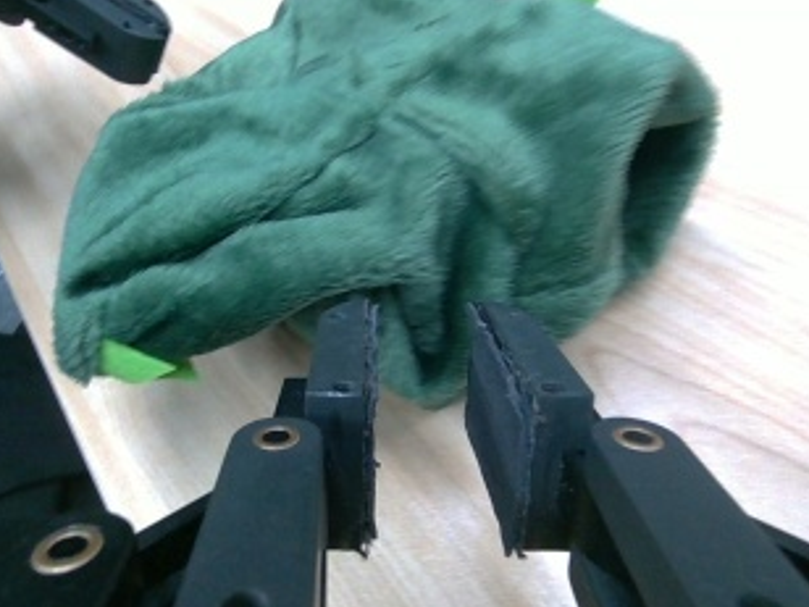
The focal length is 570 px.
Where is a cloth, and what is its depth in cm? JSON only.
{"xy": [429, 153], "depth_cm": 12.5}
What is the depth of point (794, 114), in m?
0.184
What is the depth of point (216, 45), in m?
0.298
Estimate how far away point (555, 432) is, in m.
0.073
